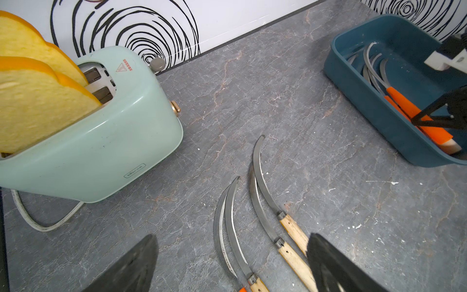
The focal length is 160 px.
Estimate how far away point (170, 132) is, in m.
0.304
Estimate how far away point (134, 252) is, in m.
0.075
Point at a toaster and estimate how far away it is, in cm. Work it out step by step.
Location: (94, 156)
Opposite edges: (55, 196), (152, 71)
Size in pixels = sqrt((152 - 55)^2 + (196 - 71)^2) = 158 px
Physical size ≈ 22.2 cm
Depth = focal length * physical size / size in pixels = 160 * 22.2 / 158 = 22.5 cm
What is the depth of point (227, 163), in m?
0.352
